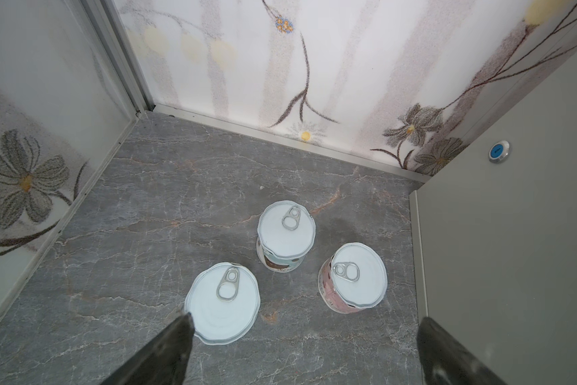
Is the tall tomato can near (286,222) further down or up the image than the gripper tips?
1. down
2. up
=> 2. up
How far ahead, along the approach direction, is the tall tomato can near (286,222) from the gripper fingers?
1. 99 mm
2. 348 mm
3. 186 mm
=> 3. 186 mm
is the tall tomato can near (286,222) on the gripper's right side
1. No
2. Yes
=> 1. No
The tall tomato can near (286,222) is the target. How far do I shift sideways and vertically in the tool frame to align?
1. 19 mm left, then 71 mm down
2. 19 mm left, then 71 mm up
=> 1. 19 mm left, then 71 mm down
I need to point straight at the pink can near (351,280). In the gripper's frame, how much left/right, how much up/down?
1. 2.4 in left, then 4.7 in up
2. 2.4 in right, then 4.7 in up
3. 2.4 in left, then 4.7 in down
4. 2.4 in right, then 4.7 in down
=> 4. 2.4 in right, then 4.7 in down
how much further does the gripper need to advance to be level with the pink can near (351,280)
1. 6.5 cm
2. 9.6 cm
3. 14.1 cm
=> 3. 14.1 cm
